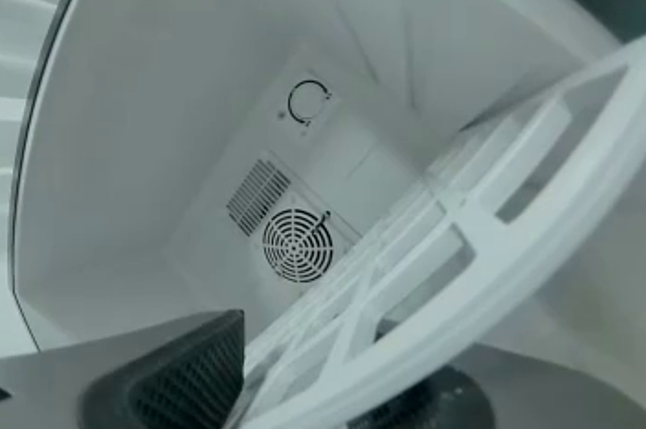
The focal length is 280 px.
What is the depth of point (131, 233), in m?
0.292
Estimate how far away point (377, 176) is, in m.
0.248
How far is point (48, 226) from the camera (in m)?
0.196
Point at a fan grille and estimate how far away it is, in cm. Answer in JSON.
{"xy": [296, 241], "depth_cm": 28.3}
